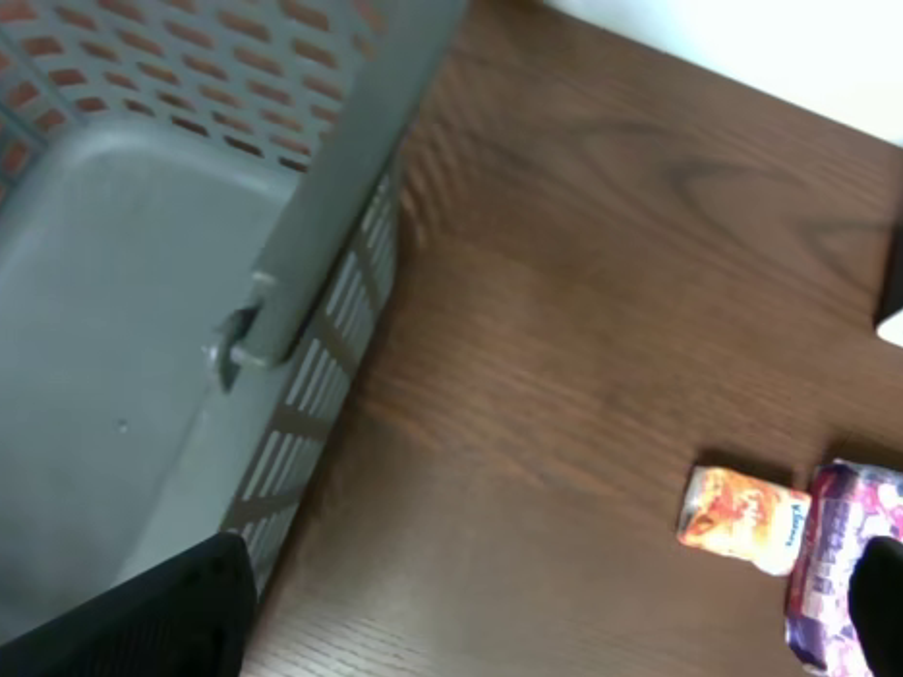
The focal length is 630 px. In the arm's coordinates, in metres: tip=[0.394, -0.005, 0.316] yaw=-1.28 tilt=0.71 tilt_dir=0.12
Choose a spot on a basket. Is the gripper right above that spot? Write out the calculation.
Basket: at (163, 134)
Spot straight below the gripper: (469, 516)
Gap right in the picture ~ -0.206 m
Gap up in the picture ~ 0.235 m
Picture right, in the arm's axes = (cos(yaw), sin(yaw)) = (cos(-1.28), sin(-1.28)) = (0.287, -0.958)
Picture up, in the arm's axes = (-sin(yaw), cos(yaw)) = (0.958, 0.287)
Move = gap right * picture right + gap up * picture up = -0.206 * (0.287, -0.958) + 0.235 * (0.958, 0.287) = (0.166, 0.265) m
Target = tip + move = (0.394, -0.005) + (0.166, 0.265) = (0.560, 0.260) m
Distance to move = sqrt(0.166**2 + 0.265**2) = 0.313 m
Lined up (within 0.02 m)? 0.313 >= 0.02, so no
